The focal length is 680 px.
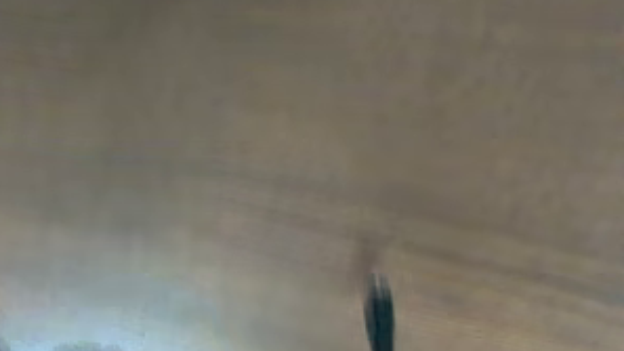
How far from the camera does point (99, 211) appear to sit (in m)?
0.467

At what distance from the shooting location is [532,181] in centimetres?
35.2

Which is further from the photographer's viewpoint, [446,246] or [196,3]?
[196,3]

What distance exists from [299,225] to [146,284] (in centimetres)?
11.7

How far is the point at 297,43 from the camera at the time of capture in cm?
41.7

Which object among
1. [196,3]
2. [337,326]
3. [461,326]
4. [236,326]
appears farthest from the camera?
[196,3]

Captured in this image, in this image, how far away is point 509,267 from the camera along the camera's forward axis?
1.155 ft

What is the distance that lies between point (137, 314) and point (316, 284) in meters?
0.131

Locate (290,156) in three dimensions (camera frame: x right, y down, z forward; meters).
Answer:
(-0.012, -0.010, 0.412)

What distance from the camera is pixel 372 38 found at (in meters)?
0.397

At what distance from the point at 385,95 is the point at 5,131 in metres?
0.290

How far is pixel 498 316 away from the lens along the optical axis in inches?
13.85

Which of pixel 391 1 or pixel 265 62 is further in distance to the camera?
pixel 265 62

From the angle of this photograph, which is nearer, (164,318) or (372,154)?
(372,154)

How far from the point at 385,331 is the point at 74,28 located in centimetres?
30.0

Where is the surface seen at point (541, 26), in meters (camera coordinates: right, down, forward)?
(0.119, -0.077, 0.359)

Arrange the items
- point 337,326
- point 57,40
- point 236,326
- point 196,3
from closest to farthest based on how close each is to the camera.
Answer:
point 337,326
point 236,326
point 196,3
point 57,40

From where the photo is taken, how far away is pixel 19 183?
0.499 meters

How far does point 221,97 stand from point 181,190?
64 millimetres

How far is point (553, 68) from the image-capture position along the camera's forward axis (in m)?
0.354

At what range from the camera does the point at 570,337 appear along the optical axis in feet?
1.101

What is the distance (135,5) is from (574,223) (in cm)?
31.2

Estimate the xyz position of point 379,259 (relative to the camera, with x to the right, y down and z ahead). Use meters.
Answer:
(0.038, 0.048, 0.382)
